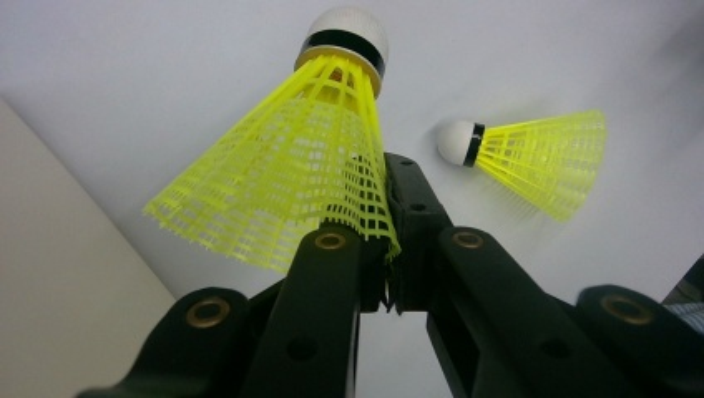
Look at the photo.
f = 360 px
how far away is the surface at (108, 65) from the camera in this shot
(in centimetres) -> About 21.9cm
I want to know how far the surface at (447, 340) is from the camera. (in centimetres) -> About 7.7cm
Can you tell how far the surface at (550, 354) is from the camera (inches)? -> About 2.1in
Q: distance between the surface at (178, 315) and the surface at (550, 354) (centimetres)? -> About 6.0cm
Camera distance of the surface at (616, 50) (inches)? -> About 10.0in
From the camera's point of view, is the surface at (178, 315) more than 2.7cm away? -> Yes
